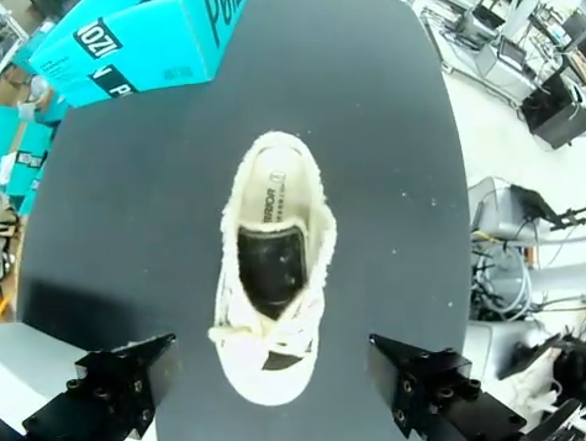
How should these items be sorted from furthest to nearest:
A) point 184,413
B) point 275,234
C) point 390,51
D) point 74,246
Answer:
point 390,51
point 74,246
point 184,413
point 275,234

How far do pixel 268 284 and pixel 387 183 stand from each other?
0.190m

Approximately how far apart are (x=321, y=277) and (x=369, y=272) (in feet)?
0.384

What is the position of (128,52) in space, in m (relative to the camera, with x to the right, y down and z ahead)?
(-0.206, -0.232, 0.241)

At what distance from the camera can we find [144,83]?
308 millimetres

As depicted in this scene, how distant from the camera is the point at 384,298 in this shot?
10.32 inches

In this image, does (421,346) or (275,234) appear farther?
(421,346)

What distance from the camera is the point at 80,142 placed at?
305 mm

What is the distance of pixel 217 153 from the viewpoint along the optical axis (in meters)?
0.298

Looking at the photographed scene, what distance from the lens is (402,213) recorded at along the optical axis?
0.287 meters

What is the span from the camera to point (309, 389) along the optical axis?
0.234 meters

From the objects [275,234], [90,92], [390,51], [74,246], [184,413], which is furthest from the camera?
[390,51]

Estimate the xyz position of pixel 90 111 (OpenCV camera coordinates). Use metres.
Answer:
(-0.339, -0.202, 0.321)

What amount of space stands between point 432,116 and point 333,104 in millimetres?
153

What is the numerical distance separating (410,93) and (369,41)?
5.12 inches

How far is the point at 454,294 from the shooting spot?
0.265m

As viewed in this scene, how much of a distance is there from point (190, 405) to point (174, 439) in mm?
62

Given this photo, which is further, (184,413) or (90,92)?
(90,92)

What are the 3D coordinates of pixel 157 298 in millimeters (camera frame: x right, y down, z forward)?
(-151, 84, 254)

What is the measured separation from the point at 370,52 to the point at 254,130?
252 millimetres

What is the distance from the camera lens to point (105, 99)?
12.75 inches

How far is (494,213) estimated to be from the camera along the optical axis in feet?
2.571

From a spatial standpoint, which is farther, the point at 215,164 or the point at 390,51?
the point at 390,51
